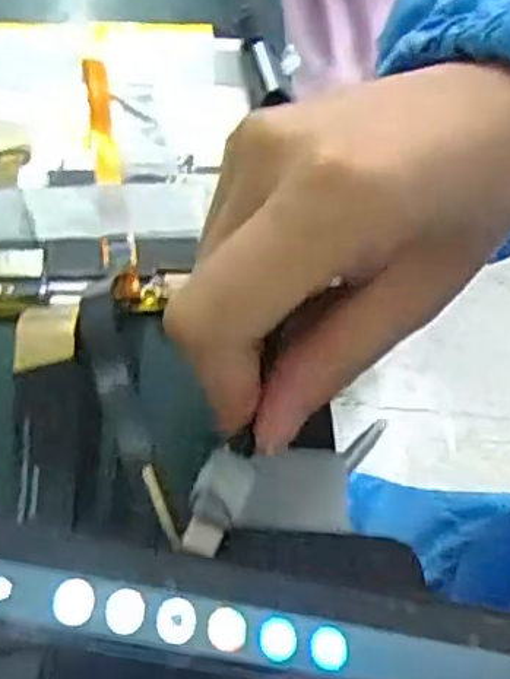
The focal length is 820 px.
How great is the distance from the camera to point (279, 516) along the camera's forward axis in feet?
0.676

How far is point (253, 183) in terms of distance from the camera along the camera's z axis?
169 mm

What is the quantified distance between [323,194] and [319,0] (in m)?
0.567

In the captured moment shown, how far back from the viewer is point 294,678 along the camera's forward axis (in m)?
0.156

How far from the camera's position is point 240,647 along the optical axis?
0.157m

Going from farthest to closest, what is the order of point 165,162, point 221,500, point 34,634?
1. point 165,162
2. point 221,500
3. point 34,634

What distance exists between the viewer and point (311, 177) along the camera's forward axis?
0.158 metres

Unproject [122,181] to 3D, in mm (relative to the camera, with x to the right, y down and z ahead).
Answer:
(-41, -48, 249)

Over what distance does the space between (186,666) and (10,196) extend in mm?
147

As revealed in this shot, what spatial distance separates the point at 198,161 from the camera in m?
0.261

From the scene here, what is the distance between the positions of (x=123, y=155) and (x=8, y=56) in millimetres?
63

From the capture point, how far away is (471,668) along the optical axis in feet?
0.535

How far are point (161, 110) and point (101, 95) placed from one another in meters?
0.021

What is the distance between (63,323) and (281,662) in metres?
0.089

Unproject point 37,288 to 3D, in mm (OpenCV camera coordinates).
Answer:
(-61, -14, 224)

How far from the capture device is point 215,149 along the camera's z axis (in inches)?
10.34

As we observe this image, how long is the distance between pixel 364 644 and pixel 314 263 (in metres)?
0.075

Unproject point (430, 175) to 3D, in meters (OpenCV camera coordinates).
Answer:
(0.036, -0.034, 0.172)

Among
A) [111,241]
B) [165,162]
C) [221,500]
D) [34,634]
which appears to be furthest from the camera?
[165,162]

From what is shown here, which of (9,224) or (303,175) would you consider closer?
(303,175)

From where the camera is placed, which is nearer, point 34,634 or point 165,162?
point 34,634

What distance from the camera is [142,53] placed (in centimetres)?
28.5

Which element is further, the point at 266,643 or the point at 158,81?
the point at 158,81
